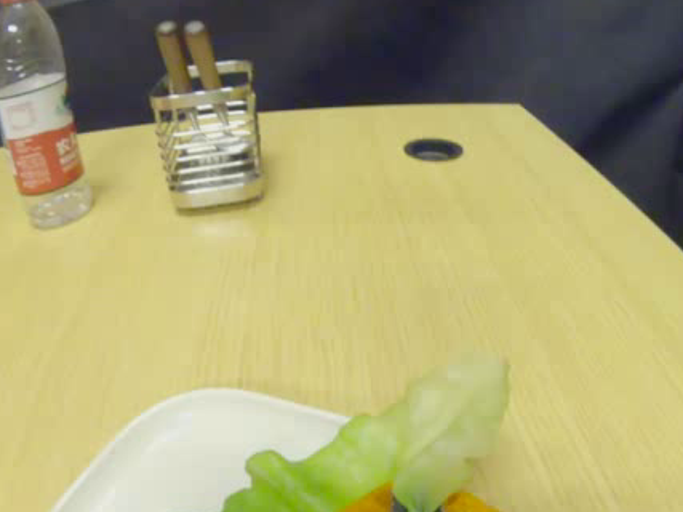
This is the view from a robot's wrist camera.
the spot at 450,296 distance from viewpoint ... 300 mm
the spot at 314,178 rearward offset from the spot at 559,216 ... 81 mm
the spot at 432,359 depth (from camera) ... 257 mm
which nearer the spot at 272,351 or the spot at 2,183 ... The spot at 272,351
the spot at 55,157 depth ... 371 mm
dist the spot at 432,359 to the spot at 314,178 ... 253 mm
